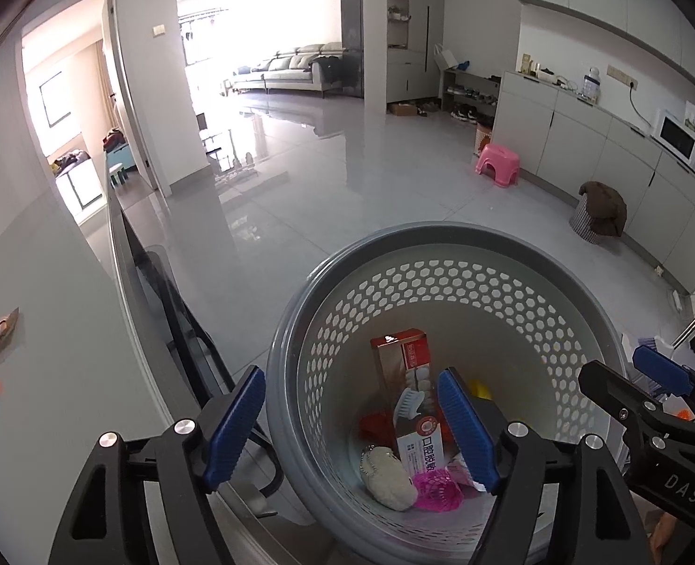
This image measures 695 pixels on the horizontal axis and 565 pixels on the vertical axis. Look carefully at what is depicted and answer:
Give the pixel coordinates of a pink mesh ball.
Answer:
(437, 490)

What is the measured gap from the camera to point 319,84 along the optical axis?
349.4 cm

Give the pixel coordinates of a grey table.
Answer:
(47, 357)

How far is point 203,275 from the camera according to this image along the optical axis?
123.6 cm

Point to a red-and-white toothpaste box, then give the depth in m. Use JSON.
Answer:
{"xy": [408, 390], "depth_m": 0.267}

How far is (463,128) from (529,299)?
3.149 m

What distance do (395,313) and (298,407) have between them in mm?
160

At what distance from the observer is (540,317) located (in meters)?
0.226

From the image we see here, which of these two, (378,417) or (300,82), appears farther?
(300,82)

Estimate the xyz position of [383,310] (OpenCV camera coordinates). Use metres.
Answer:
(0.034, 0.027, 0.276)

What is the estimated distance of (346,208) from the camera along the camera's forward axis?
1.531m

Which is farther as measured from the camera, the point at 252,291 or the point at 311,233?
the point at 311,233

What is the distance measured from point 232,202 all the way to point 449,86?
3265 millimetres

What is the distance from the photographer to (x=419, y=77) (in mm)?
2886

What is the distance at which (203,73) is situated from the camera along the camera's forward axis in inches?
167.16

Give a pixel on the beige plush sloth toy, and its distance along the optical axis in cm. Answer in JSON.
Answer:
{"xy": [390, 479], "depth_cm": 23.7}

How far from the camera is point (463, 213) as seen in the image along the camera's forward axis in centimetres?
148.2

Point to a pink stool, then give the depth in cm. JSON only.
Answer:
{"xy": [498, 162], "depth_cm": 166.3}

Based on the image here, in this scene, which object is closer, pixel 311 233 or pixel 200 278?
pixel 200 278

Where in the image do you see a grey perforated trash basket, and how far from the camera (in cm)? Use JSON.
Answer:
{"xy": [446, 243], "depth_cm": 24.3}

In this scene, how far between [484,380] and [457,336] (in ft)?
0.232

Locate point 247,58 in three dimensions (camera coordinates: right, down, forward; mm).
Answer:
(-2242, -4996, 4659)

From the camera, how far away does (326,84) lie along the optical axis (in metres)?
3.511
